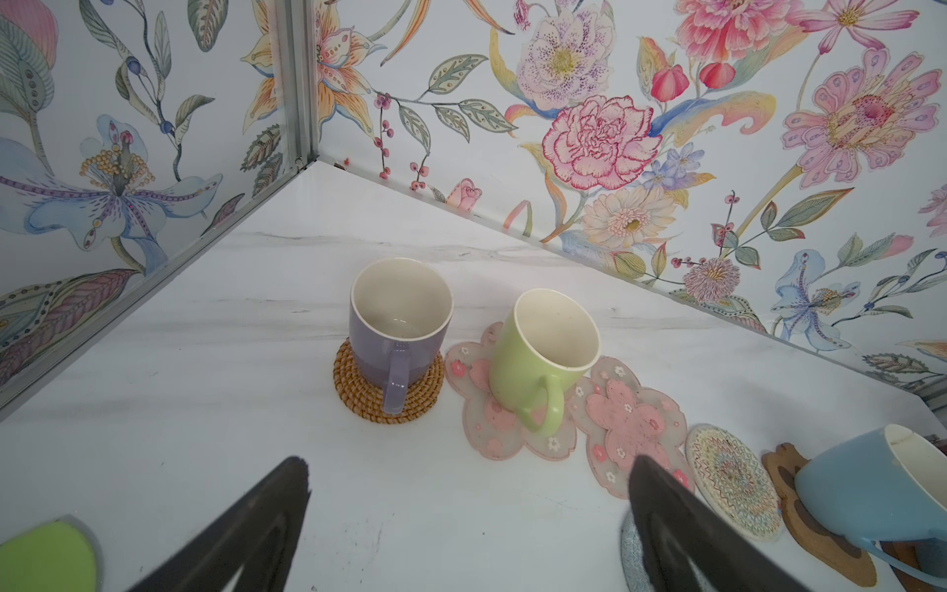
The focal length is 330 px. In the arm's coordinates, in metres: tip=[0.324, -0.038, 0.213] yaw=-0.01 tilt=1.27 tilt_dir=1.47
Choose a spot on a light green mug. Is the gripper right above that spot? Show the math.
Light green mug: at (540, 331)
Spot straight below the gripper: (386, 580)
Gap right in the picture ≈ 0.121 m
Gap up in the picture ≈ 0.182 m
Picture right, in the arm's axes = (cos(yaw), sin(yaw)) = (cos(-0.01), sin(-0.01)) = (1.000, -0.010)
Picture up, in the arm's axes = (-sin(yaw), cos(yaw)) = (0.010, 1.000)
Move = gap right × picture right + gap up × picture up = 0.121 × (1.000, -0.010) + 0.182 × (0.010, 1.000) = (0.123, 0.181) m
Goal = tip + move = (0.324, -0.038) + (0.123, 0.181) = (0.447, 0.143) m
Length of the move = √(0.123² + 0.181²) = 0.219 m
Lined up (within 0.02 m)? 0.219 ≥ 0.02, so no
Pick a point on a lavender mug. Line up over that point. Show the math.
Lavender mug: at (402, 299)
Spot straight below the gripper: (386, 580)
Gap right in the picture ≈ -0.022 m, ignoring height (the point only appears right of the landing spot because of the viewpoint)
Gap up in the picture ≈ 0.201 m
Picture right, in the arm's axes = (cos(yaw), sin(yaw)) = (cos(-0.01), sin(-0.01)) = (1.000, -0.010)
Picture up, in the arm's axes = (-sin(yaw), cos(yaw)) = (0.010, 1.000)
Move = gap right × picture right + gap up × picture up = -0.022 × (1.000, -0.010) + 0.201 × (0.010, 1.000) = (-0.020, 0.201) m
Goal = tip + move = (0.324, -0.038) + (-0.020, 0.201) = (0.304, 0.163) m
Length of the move = √((-0.020)² + 0.201²) = 0.202 m
Lined up to begin with (within 0.02 m)? 0.202 ≥ 0.02, so no
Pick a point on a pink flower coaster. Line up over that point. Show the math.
Pink flower coaster: at (633, 422)
Spot straight below the gripper: (386, 580)
Gap right in the picture ≈ 0.255 m
Gap up in the picture ≈ 0.133 m
Picture right, in the arm's axes = (cos(yaw), sin(yaw)) = (cos(-0.01), sin(-0.01)) = (1.000, -0.010)
Picture up, in the arm's axes = (-sin(yaw), cos(yaw)) = (0.010, 1.000)
Move = gap right × picture right + gap up × picture up = 0.255 × (1.000, -0.010) + 0.133 × (0.010, 1.000) = (0.256, 0.130) m
Goal = tip + move = (0.324, -0.038) + (0.256, 0.130) = (0.580, 0.092) m
Length of the move = √(0.256² + 0.130²) = 0.287 m
Lined up to begin with (within 0.02 m)? 0.287 ≥ 0.02, so no
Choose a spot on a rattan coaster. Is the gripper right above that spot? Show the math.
Rattan coaster: at (360, 393)
Spot straight below the gripper: (386, 580)
Gap right in the picture ≈ -0.045 m
Gap up in the picture ≈ 0.124 m
Picture right, in the arm's axes = (cos(yaw), sin(yaw)) = (cos(-0.01), sin(-0.01)) = (1.000, -0.010)
Picture up, in the arm's axes = (-sin(yaw), cos(yaw)) = (0.010, 1.000)
Move = gap right × picture right + gap up × picture up = -0.045 × (1.000, -0.010) + 0.124 × (0.010, 1.000) = (-0.044, 0.124) m
Goal = tip + move = (0.324, -0.038) + (-0.044, 0.124) = (0.280, 0.086) m
Length of the move = √((-0.044)² + 0.124²) = 0.132 m
Lined up (within 0.02 m)? 0.132 ≥ 0.02, so no
